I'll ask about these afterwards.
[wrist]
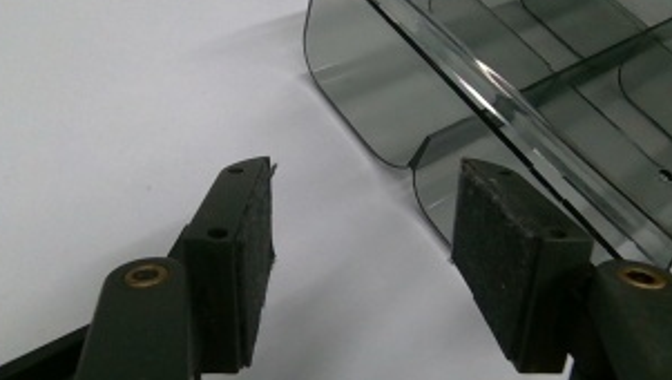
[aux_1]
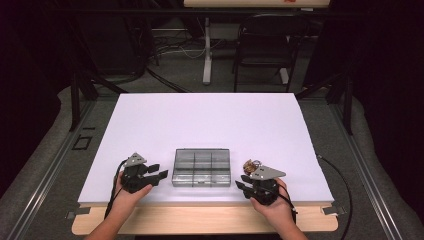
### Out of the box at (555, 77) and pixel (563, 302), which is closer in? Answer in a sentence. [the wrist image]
Pixel (563, 302) is the nearer one.

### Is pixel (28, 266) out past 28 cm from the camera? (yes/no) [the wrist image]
No.

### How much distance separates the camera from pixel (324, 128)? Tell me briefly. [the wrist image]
16 cm or so.

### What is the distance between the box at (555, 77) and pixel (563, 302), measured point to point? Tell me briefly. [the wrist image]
Around 11 cm.

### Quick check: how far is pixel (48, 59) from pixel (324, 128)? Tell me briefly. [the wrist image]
~9 cm

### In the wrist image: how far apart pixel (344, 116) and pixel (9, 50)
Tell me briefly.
About 11 cm apart.

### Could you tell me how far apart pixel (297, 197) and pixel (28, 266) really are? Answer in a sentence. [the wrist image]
The distance is about 7 cm.

